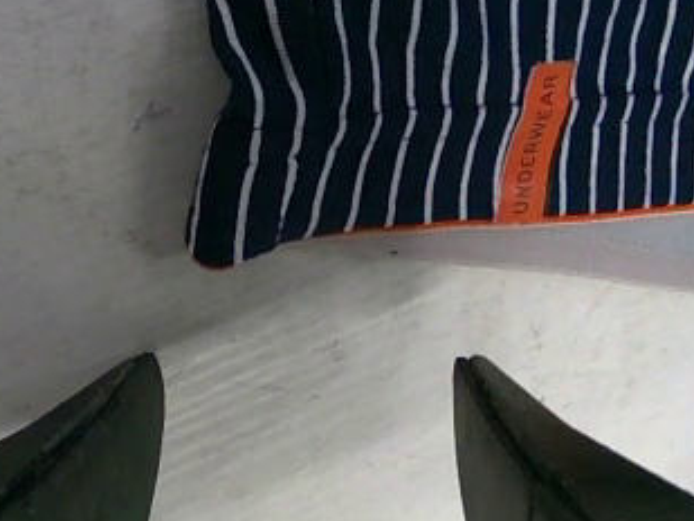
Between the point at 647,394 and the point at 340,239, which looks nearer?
the point at 340,239

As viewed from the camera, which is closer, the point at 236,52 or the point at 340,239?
the point at 236,52

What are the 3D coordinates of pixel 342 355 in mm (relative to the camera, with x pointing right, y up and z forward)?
(-1, -18, 167)

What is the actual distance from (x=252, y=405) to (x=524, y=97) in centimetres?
7.4

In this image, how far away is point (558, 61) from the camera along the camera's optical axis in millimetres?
142

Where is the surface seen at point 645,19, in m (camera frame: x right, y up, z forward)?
(0.049, 0.040, 0.145)

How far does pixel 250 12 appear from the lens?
4.69 inches

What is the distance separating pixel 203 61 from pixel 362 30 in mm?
23

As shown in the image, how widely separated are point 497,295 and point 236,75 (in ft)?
0.25

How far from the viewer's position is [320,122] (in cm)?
13.0

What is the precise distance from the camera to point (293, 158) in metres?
0.13

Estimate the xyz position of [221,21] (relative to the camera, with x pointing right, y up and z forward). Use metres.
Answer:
(-0.017, 0.032, 0.118)

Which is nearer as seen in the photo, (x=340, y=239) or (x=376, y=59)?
(x=376, y=59)

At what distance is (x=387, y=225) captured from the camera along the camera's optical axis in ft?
0.47

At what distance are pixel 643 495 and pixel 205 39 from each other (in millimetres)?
80

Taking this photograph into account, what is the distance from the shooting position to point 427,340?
174 mm

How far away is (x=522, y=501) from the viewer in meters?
0.09

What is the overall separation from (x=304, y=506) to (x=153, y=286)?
0.235ft

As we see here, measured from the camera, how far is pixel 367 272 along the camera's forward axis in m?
0.16

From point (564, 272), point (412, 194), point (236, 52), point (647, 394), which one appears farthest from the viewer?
point (647, 394)

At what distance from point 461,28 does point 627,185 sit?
0.05 m

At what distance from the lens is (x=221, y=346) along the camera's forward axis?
0.15 m

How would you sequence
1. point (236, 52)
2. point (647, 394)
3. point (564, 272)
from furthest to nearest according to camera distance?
point (647, 394), point (564, 272), point (236, 52)
